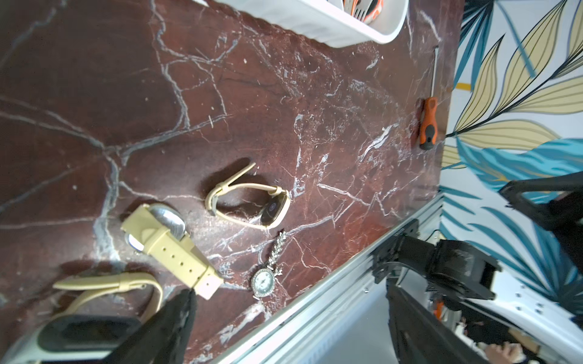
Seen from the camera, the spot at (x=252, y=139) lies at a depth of 19 cm.
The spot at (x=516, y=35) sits 47 cm from the camera.
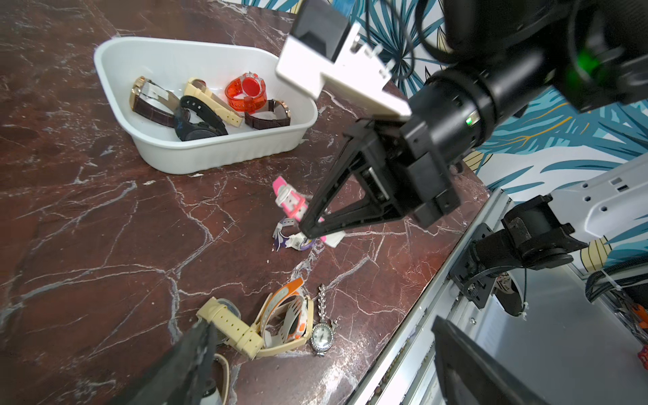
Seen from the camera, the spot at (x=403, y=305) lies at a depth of 32 cm.
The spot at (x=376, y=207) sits 18 cm from the camera.
